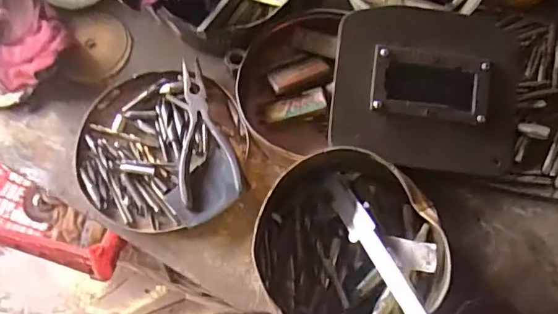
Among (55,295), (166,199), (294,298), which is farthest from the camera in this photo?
(55,295)

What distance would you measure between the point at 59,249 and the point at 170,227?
50.4 cm

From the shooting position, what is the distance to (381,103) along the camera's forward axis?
528mm

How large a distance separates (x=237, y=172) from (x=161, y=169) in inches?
3.64

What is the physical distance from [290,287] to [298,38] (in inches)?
11.70

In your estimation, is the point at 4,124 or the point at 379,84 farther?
the point at 4,124

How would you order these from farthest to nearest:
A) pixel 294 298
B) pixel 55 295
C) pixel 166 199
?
1. pixel 55 295
2. pixel 166 199
3. pixel 294 298

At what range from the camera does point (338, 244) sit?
522mm

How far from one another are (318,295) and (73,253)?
62.4 centimetres

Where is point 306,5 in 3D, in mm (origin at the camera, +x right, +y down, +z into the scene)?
(33, -184, 594)

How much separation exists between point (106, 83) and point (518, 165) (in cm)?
49.5

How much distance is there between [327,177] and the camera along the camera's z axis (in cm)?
56.0

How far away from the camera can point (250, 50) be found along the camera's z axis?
0.597 metres

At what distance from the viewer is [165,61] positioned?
607mm

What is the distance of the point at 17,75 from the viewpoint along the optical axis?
605 millimetres

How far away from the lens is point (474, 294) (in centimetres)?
51.2

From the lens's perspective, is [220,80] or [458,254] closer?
[458,254]

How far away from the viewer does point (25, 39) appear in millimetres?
613

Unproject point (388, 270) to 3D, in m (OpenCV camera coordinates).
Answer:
(0.104, 0.108, 0.465)

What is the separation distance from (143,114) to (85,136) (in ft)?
0.236

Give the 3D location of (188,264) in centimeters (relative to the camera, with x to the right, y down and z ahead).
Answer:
(-10.0, 12.0, 54.5)

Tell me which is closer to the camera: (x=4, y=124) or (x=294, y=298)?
(x=294, y=298)

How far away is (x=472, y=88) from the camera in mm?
537
